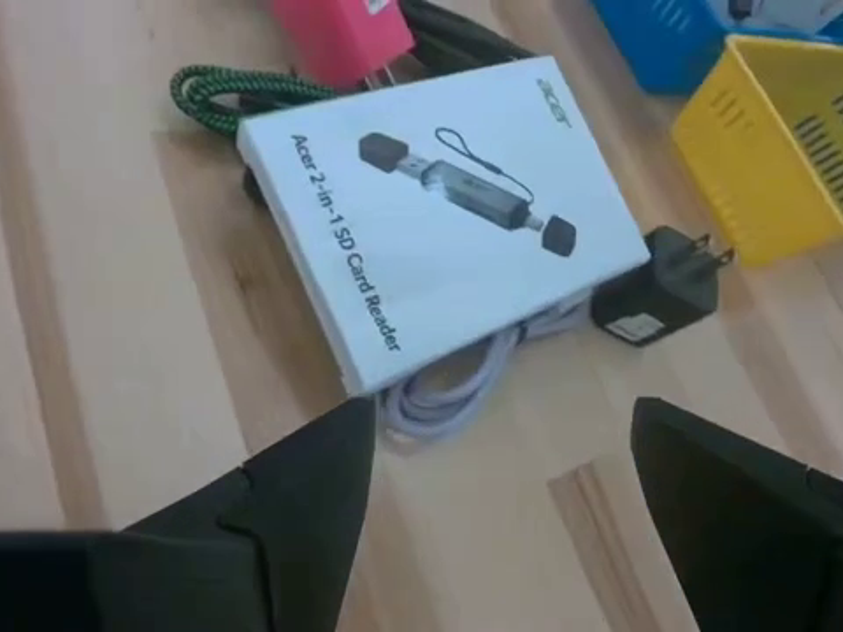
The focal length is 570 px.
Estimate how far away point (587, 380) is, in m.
0.227
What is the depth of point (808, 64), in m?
0.330
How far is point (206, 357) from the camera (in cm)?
16.7
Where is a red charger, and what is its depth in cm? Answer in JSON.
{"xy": [350, 34], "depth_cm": 19.6}
